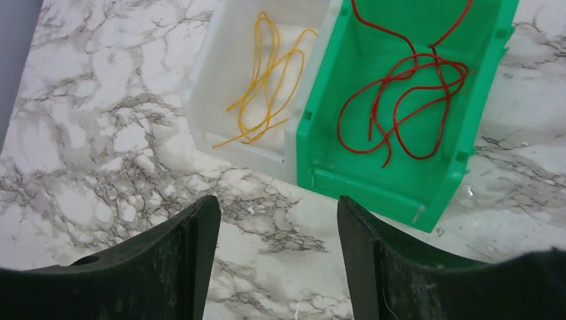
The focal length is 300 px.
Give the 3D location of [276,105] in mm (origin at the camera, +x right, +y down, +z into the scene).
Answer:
(-8, -61, 337)

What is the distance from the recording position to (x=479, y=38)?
0.810ft

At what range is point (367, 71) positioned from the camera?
30.5 cm

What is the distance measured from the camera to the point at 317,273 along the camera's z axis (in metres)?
0.29

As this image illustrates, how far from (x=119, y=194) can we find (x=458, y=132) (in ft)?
1.28

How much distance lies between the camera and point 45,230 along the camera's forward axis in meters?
0.43

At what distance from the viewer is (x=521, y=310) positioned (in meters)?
0.04

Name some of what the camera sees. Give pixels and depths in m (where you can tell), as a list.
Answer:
- white bin (214, 100): 0.313 m
- green bin (380, 184)

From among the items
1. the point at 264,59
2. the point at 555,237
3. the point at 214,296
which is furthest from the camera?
the point at 264,59

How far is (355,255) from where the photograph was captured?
0.11 meters

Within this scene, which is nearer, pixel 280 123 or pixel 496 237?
pixel 496 237

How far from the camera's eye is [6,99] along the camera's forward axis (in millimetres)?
527

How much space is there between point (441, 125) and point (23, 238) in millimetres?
575

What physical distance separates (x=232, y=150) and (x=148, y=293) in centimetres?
23.1

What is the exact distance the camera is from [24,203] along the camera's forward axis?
455 millimetres

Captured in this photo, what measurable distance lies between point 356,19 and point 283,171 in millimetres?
148

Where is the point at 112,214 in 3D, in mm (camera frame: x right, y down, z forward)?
(-223, 72, 393)

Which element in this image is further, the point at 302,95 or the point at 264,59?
the point at 264,59
